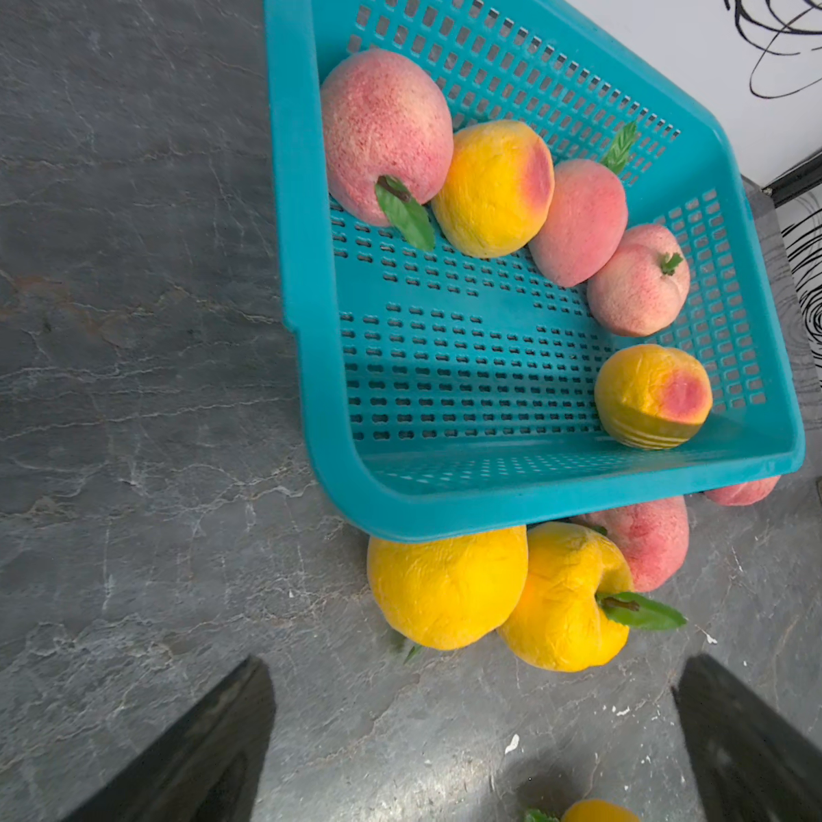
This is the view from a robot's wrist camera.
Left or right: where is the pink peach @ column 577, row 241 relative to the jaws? Looks like right.
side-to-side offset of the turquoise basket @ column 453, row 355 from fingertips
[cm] 1.3 cm left or so.
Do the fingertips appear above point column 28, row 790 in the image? Yes.
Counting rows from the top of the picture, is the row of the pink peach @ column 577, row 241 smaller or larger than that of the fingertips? The row number is smaller for the pink peach @ column 577, row 241.
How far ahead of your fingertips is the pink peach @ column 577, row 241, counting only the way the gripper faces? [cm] Approx. 26.2 cm.
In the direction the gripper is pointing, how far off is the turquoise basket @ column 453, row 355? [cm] 21.5 cm or so.
